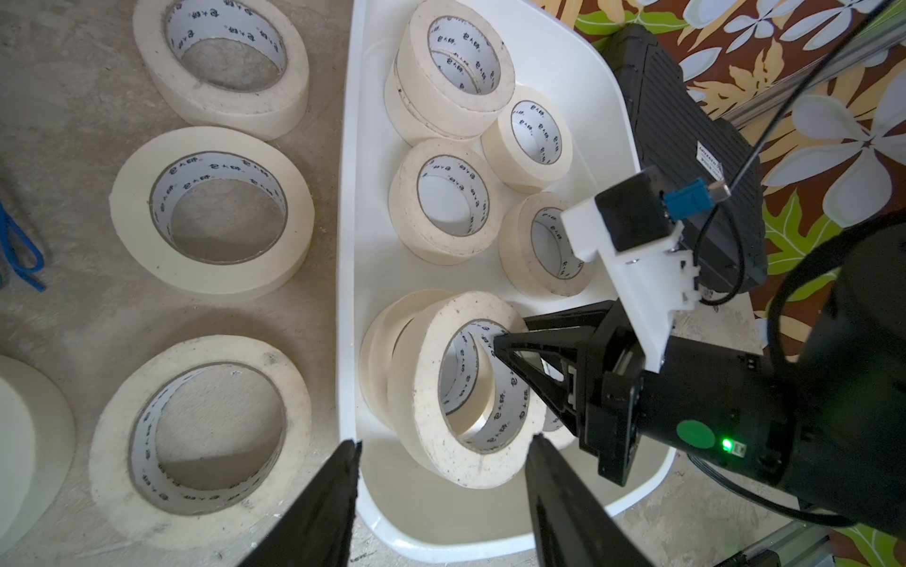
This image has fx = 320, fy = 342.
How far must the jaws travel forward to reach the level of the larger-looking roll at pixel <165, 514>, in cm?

4.1 centimetres.

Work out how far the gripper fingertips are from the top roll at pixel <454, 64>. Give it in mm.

374 millimetres.

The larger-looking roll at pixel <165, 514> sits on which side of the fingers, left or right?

Left.

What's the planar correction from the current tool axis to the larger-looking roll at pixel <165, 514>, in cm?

Left: 16.0 centimetres, down: 10.4 centimetres.

